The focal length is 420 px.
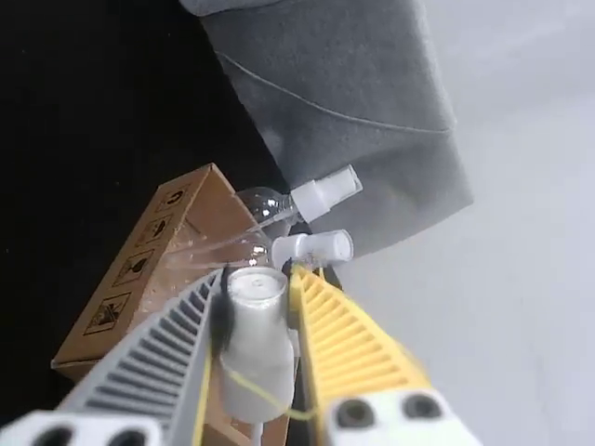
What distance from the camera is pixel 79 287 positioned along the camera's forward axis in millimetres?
241

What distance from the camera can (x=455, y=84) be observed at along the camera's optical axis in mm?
930

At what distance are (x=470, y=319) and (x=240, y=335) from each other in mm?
795

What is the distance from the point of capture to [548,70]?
856 mm

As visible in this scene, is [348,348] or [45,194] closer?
[348,348]

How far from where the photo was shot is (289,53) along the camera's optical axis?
1.352 ft

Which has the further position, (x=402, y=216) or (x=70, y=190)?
(x=402, y=216)

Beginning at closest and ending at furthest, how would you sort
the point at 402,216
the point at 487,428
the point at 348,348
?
the point at 348,348 → the point at 402,216 → the point at 487,428

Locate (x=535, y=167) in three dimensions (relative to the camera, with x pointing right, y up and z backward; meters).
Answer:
(0.482, 0.100, -0.827)

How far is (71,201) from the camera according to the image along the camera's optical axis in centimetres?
25.0

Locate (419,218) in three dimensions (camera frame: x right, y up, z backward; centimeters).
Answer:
(18.6, 0.1, -59.4)

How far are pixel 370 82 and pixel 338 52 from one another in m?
0.043

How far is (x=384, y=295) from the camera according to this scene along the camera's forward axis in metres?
0.883

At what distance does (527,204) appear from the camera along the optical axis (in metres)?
0.817

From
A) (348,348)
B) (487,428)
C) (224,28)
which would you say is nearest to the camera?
(348,348)

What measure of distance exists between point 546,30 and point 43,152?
3.231 feet

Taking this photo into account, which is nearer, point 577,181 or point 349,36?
point 349,36

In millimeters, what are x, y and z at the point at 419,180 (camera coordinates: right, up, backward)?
(163, 48, -523)

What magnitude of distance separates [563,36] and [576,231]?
1.317 ft

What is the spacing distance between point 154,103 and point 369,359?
302mm

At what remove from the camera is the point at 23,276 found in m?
0.215

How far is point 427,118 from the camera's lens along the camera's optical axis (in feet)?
1.429

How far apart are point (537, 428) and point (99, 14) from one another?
0.881m
